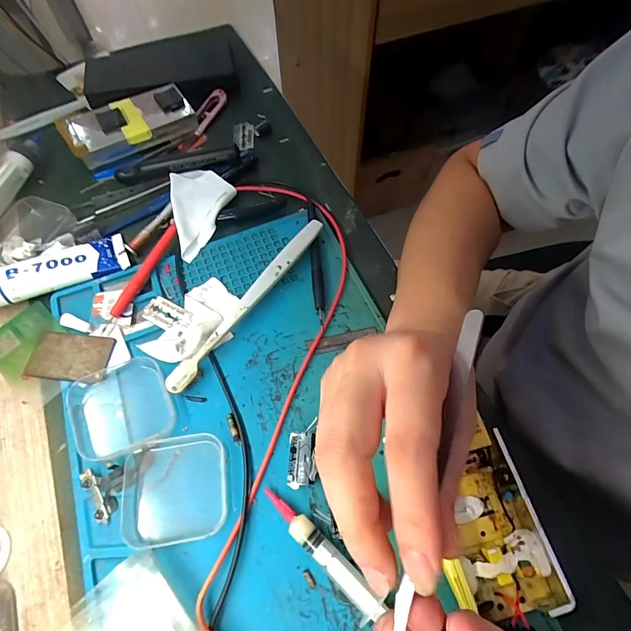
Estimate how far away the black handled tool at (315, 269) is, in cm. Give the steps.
Opposite edges: (311, 201), (320, 324)
Real size parallel to the image plane ≈ 10.8 cm
Apparent size = √((320 − 311)² + (324 − 201)²) = 123 px
Focal length ≈ 380 px
Distance = focal length × real size / apparent size = 380 × 10.8 / 123 = 33.4 cm
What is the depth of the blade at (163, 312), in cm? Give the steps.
Opposite edges: (147, 305), (187, 327)
Real size parallel to the image plane ≈ 3.8 cm
Apparent size = √((187 − 147)² + (327 − 305)²) = 46 px
Distance = focal length × real size / apparent size = 380 × 3.8 / 46 = 31.4 cm
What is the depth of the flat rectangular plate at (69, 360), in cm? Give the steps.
Opposite edges: (31, 353), (109, 361)
Real size parallel to the image plane ≈ 6.1 cm
Apparent size = √((109 − 31)² + (361 − 353)²) = 78 px
Distance = focal length × real size / apparent size = 380 × 6.1 / 78 = 29.7 cm
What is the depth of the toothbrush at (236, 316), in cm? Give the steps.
Opposite edges: (321, 223), (168, 391)
Real size parallel to the image plane ≈ 18.5 cm
Apparent size = √((321 − 168)² + (391 − 223)²) = 227 px
Distance = focal length × real size / apparent size = 380 × 18.5 / 227 = 31.0 cm
